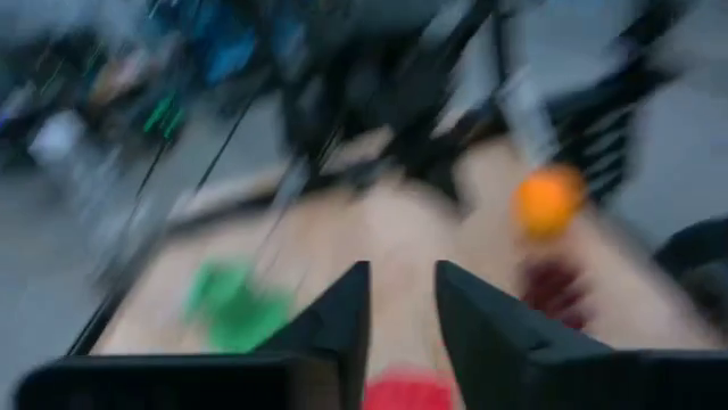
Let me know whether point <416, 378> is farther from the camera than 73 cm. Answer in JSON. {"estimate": false}
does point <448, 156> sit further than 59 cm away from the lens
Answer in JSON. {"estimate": false}
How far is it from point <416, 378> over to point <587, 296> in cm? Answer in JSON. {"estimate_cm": 20.7}
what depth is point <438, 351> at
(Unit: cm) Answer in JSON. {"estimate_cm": 37.5}
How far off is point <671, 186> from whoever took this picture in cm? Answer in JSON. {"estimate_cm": 163.1}
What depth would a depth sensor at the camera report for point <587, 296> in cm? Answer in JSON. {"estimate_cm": 37.3}
